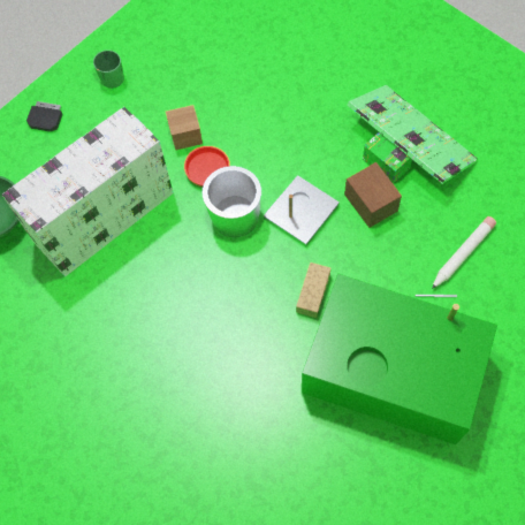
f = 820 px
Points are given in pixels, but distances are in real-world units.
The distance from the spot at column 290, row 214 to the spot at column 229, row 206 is 7.6 cm.
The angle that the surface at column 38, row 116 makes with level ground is 1°.
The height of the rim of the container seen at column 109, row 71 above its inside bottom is 3.4 cm.
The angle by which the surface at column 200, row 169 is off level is 0°.
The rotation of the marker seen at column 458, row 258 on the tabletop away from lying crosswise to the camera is 48°.
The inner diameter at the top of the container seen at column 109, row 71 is 3.2 cm.
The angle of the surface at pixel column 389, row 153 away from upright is 90°.
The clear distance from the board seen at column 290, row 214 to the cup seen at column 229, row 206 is 0.5 cm.
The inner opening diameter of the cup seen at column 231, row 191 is 5.6 cm.
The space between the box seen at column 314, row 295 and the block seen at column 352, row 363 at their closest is 1.1 cm.
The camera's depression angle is 66°.
